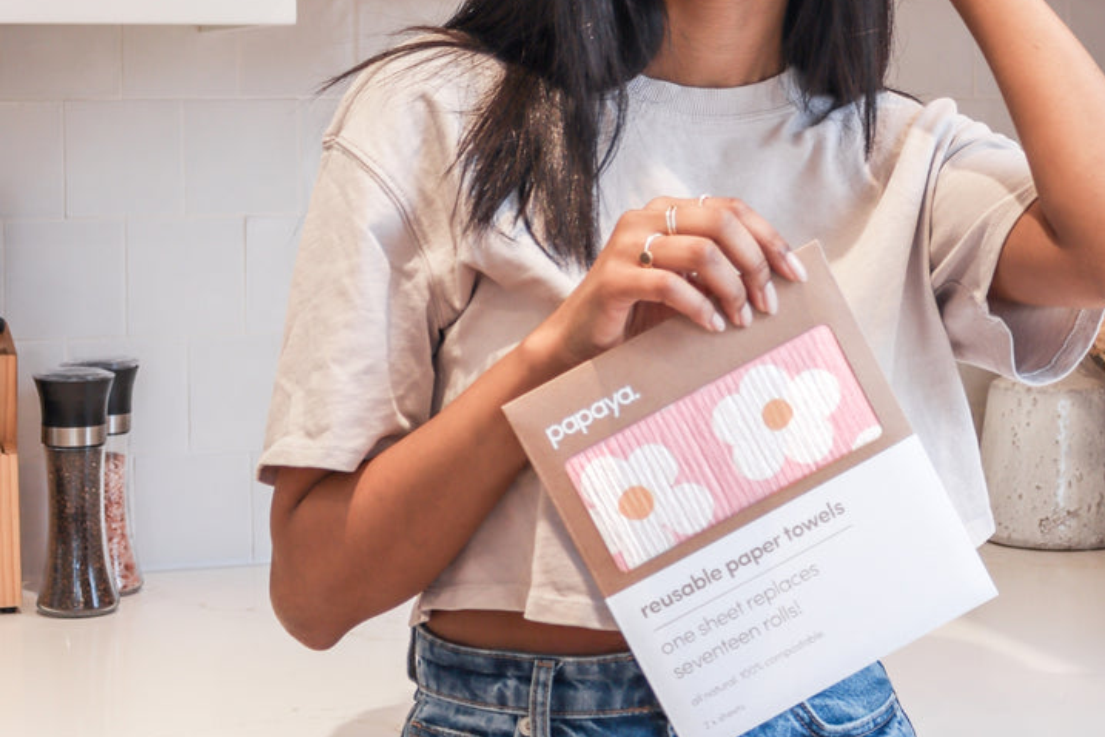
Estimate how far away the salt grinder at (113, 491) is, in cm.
169.8
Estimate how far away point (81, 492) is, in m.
1.646
